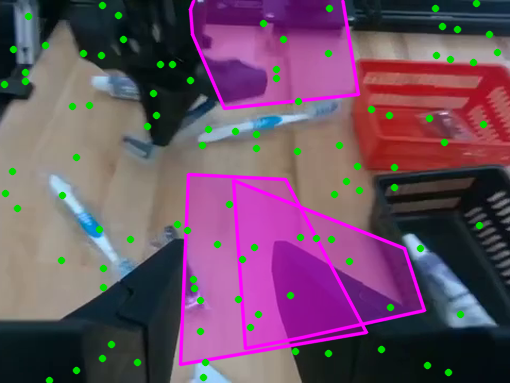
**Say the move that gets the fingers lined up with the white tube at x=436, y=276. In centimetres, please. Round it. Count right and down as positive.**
+16, +9

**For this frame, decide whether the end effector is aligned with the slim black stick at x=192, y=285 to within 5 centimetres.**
Nope

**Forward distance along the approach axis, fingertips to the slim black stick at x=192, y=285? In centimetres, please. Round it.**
14

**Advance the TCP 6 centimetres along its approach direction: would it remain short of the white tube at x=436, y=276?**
Yep

